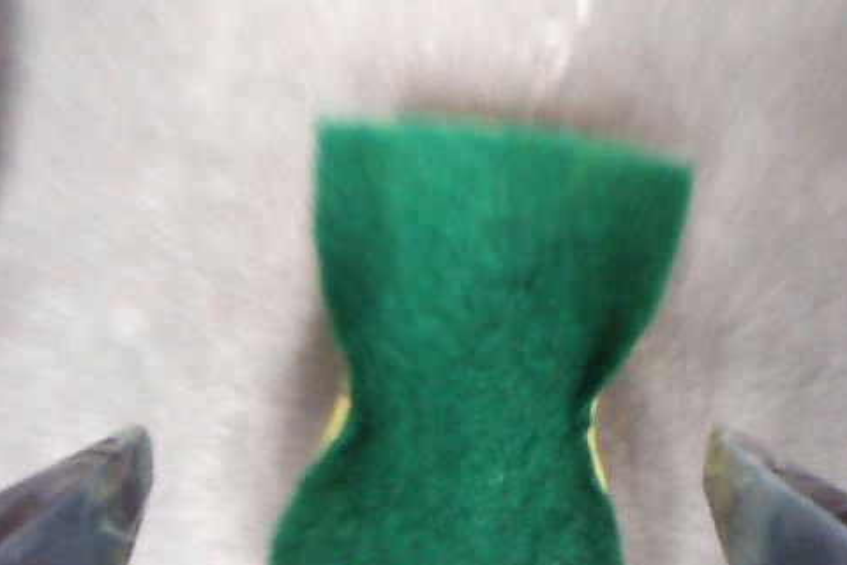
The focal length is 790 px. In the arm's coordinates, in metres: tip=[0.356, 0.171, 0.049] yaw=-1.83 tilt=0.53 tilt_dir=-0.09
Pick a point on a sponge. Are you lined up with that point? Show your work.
Sponge: at (470, 491)
Going straight down, the gripper lands at: (432, 445)
Error right in the image ≈ 0.007 m
Error up in the image ≈ -0.007 m
Image right, in the arm's axes = (cos(yaw), sin(yaw)) = (cos(-1.83), sin(-1.83)) = (-0.256, -0.967)
Image up, in the arm's axes = (-sin(yaw), cos(yaw)) = (0.967, -0.256)
Move = error right * image right + error up * image up = 0.007 * (-0.256, -0.967) + (-0.007) * (0.967, -0.256) = (-0.009, -0.005) m
Target = tip + move = (0.356, 0.171) + (-0.009, -0.005) = (0.347, 0.166) m
Distance to move = sqrt((-0.009)^2 + (-0.005)^2) = 0.010 m
Lined up (within 0.02 m)? 0.010 < 0.02, so yes
